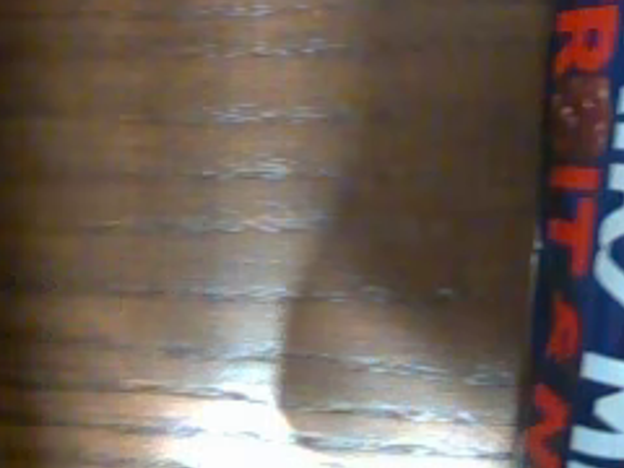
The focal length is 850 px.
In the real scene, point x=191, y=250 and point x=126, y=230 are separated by 1cm, point to point.
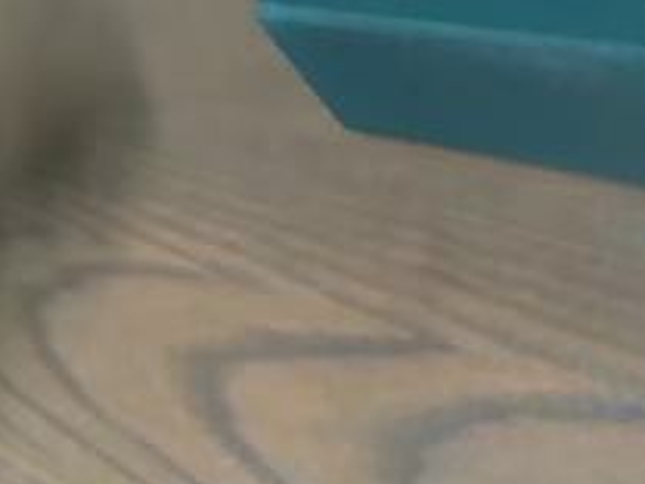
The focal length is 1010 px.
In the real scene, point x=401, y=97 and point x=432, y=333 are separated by 9cm, point to point.
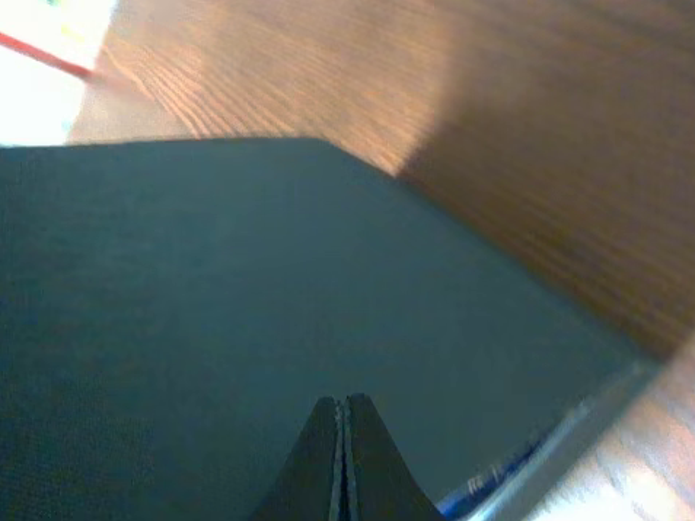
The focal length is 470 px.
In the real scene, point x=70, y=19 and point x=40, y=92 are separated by 14cm, point to point.
